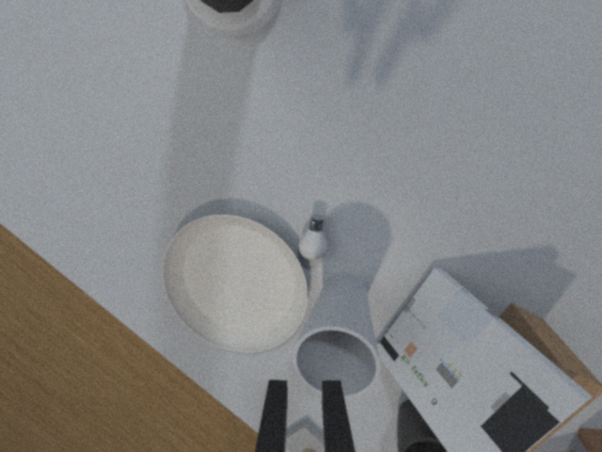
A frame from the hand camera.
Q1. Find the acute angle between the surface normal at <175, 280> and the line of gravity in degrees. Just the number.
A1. 40

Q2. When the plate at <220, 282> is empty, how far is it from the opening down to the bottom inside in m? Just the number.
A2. 0.015

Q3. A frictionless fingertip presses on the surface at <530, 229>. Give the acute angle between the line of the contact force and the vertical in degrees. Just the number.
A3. 0

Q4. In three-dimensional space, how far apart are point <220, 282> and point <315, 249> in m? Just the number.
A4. 0.128

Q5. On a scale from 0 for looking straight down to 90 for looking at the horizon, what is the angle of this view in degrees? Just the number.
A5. 21

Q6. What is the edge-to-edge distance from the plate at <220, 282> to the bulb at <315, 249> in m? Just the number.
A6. 0.006

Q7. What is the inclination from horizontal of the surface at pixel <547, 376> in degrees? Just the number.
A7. 50

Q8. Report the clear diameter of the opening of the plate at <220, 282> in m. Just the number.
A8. 0.163

